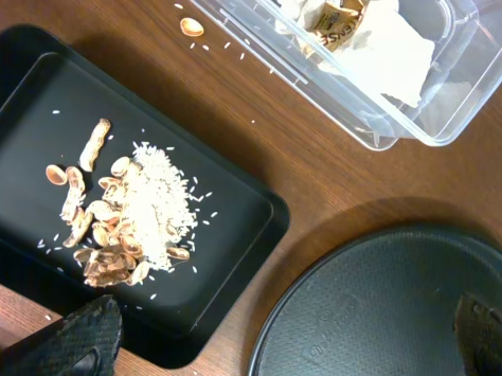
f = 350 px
[request] Homework: given the wrist camera view, must the robot's hand move up or down to point directly at the black tray @ column 32, row 78?
A: down
B: up
[reply] B: up
[request] is the black tray @ column 32, row 78 left of the jaws
A: Yes
B: No
[reply] A: Yes
[request] how far ahead of the gripper tips is the black tray @ column 32, row 78 along its axis
A: 0.236 metres
B: 0.362 metres
C: 0.153 metres
D: 0.557 metres
[reply] A: 0.236 metres
